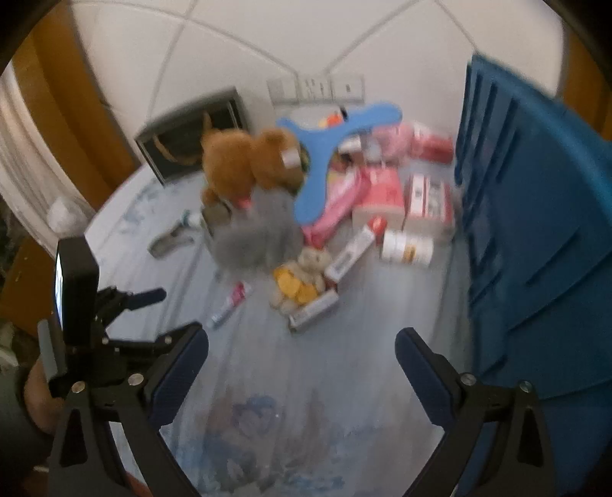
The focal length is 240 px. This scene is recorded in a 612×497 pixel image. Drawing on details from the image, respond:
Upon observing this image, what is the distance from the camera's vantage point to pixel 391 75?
41.8 cm

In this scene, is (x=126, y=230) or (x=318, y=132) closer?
(x=318, y=132)

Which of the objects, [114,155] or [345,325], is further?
[114,155]

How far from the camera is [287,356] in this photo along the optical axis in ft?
0.971

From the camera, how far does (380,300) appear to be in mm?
327

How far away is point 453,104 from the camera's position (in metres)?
0.451

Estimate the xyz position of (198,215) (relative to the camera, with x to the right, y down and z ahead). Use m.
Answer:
(-0.205, -0.080, 0.421)

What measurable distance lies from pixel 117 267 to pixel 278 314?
37.2 cm

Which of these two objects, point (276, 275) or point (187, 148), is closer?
point (276, 275)

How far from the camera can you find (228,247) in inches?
12.08

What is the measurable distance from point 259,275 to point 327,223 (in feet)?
0.427

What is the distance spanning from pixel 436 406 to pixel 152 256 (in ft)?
1.589

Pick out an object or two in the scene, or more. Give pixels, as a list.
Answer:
- white wall (306, 38)

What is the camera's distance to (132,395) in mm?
55

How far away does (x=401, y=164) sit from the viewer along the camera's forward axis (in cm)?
49.0

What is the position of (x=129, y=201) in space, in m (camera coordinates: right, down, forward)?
(-0.476, -0.152, 0.502)

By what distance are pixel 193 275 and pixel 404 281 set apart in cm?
34.3

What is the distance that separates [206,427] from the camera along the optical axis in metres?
0.244
